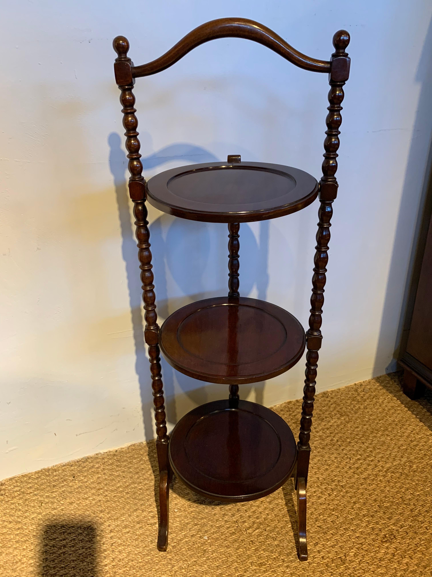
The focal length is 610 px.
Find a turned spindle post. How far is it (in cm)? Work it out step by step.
Pixel: (144, 265)
Edges: (123, 36), (165, 549)
Apparent span = sqrt((165 - 123)**2 + (549 - 36)**2) = 515 px
Physical span ~ 78.8 cm
Depth = focal length * physical span / apparent span = 610 * 78.8 / 515 = 93.3 cm
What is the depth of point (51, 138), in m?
1.026
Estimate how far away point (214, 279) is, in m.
1.224
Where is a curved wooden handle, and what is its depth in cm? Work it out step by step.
Pixel: (230, 31)
Edges: (132, 68), (327, 61)
Apparent span = sqrt((327 - 132)**2 + (68 - 61)**2) = 195 px
Physical span ~ 26.2 cm
Depth = focal length * physical span / apparent span = 610 * 26.2 / 195 = 82.0 cm
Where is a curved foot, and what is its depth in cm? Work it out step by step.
Pixel: (302, 519)
Edges: (300, 476), (303, 560)
Apparent span = sqrt((303 - 300)**2 + (560 - 476)**2) = 84 px
Physical span ~ 15.2 cm
Depth = focal length * physical span / apparent span = 610 * 15.2 / 84 = 110.4 cm
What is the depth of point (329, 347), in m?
1.419
